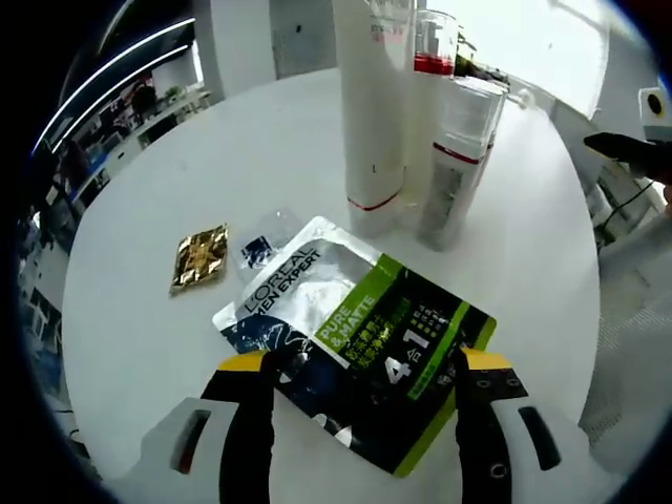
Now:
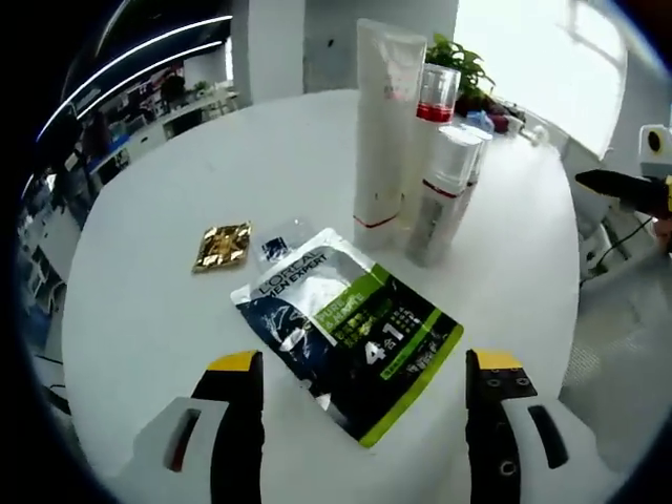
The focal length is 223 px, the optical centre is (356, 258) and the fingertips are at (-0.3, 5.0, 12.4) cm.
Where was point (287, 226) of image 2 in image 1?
[269, 221]
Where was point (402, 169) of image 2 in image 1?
[402, 135]
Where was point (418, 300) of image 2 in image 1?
[440, 294]
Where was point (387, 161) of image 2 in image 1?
[384, 125]
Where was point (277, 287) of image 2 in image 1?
[265, 301]
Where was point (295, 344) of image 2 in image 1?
[297, 374]
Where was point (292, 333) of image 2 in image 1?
[292, 359]
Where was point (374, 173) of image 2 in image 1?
[368, 143]
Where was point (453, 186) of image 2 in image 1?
[473, 148]
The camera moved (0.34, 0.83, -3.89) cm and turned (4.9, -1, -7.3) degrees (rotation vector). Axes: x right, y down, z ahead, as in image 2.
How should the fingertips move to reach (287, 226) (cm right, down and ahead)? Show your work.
Same point in image 1: (269, 221)
Lens distortion: small
With the camera's turn undone = (269, 221) rotated by (-4.9, 1, 7.3) degrees = (279, 230)
Parallax in x = 279 - 287 = -8 px, too small to triangulate
Estimated depth ≈ 22.7 cm
Right of the camera ≈ -7.3 cm
Down from the camera ≈ -3.4 cm
Offset = (right, down, depth) - fingertips = (-7.3, -3.4, 22.7) - (-0.3, 5.0, 12.4) = (-7.0, -8.4, 10.3) cm
Would the fingertips close on that exact spot? no
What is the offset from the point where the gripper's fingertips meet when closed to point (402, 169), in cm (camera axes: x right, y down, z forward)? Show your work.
Same point in image 1: (402, 135)
Lens distortion: too large to triangulate
Estimated depth ≈ 15.7 cm
Right of the camera ≈ 3.5 cm
Down from the camera ≈ -6.7 cm
Offset = (right, down, depth) - fingertips = (3.5, -6.7, 15.7) - (-0.3, 5.0, 12.4) = (3.8, -11.7, 3.3) cm
Would the fingertips close on that exact spot? no
